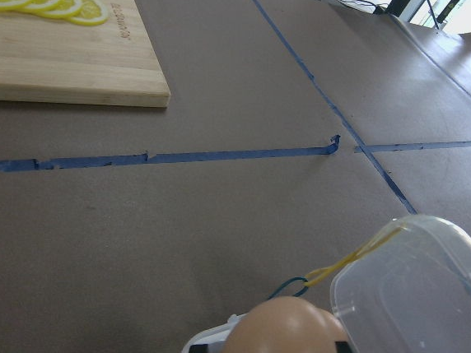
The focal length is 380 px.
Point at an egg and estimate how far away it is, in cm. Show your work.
Position in the image: (285, 324)
Edge pixels: (236, 325), (341, 325)
Size in the image = 341 − 236 = 105 px
Actual size ≈ 4.4 cm
Depth = focal length × actual size ÷ size in the image = 380 × 4.4 ÷ 105 = 15.9 cm
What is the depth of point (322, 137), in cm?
44.2
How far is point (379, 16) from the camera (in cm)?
88.9
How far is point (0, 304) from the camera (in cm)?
20.5
